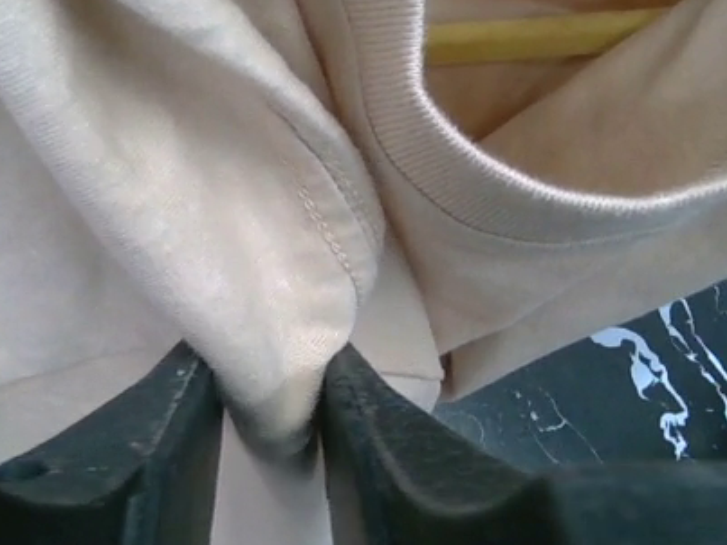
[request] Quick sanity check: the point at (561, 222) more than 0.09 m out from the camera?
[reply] Yes.
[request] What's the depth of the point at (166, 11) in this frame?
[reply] 0.091 m.
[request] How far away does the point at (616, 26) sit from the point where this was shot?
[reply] 0.147 m.
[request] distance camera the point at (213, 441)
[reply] 0.116 m.
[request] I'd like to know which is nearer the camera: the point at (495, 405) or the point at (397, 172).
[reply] The point at (397, 172).
